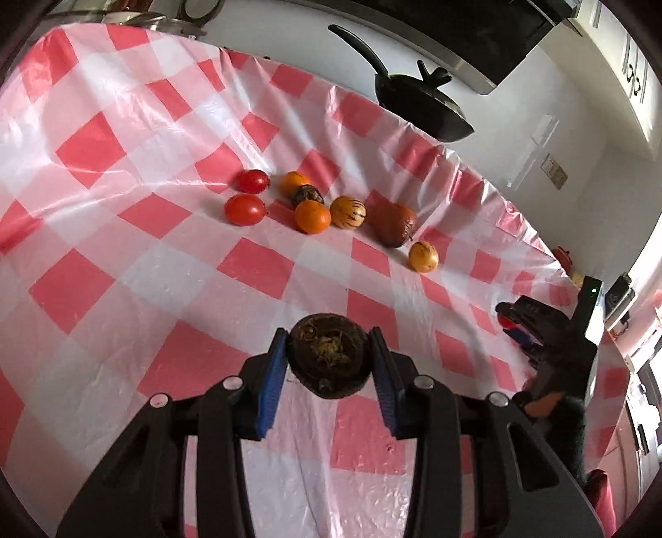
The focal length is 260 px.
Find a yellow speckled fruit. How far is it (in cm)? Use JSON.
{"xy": [422, 256], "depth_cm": 34.0}
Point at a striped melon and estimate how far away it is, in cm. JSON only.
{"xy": [348, 212], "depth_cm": 31.9}
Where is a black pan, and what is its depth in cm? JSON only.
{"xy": [422, 109], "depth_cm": 47.5}
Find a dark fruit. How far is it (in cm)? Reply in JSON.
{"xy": [330, 356], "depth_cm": 9.8}
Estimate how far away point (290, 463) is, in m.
0.11
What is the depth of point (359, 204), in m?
0.32
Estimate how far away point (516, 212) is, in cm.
35.0
